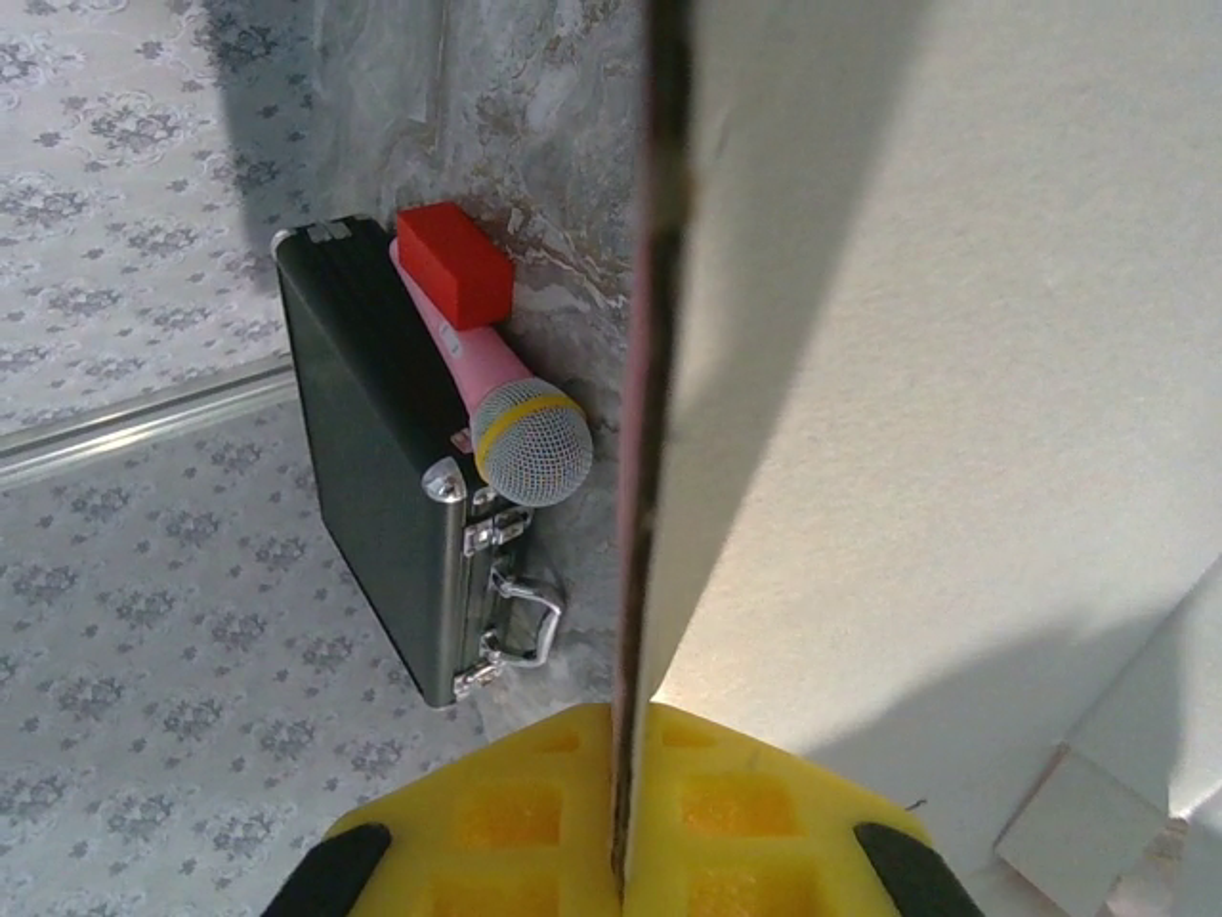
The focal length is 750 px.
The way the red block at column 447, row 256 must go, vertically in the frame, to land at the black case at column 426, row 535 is down.
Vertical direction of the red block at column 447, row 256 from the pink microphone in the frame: up
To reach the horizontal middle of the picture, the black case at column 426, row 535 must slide right.
